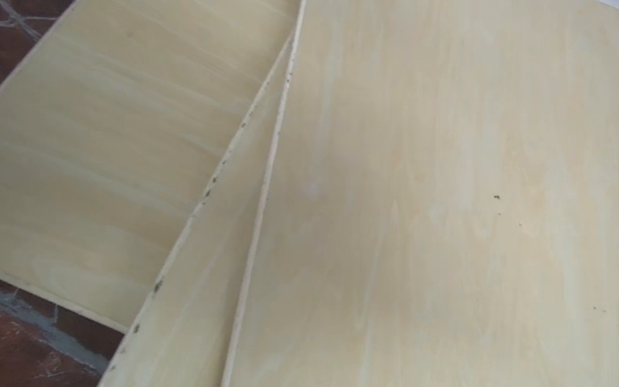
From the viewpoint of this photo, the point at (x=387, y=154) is 19.8 centimetres away.
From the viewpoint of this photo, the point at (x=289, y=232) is 17.5 centimetres away.
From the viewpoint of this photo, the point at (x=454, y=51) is 23.0 centimetres away.
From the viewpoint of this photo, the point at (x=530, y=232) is 19.9 centimetres away.
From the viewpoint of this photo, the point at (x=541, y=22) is 25.5 centimetres away.
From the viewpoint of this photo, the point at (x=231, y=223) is 18.0 centimetres away.
